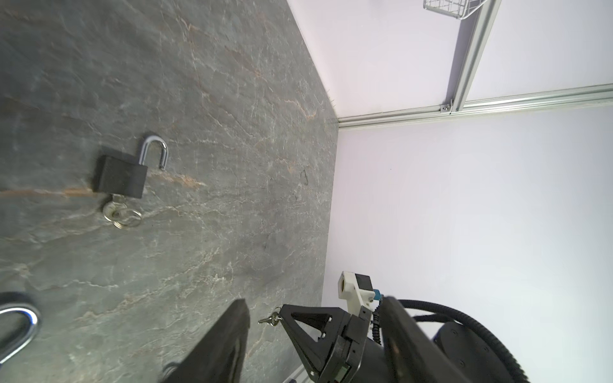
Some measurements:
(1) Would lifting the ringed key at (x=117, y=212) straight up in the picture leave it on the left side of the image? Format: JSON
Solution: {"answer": "yes"}
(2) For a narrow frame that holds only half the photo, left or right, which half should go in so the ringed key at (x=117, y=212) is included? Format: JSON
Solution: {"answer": "left"}
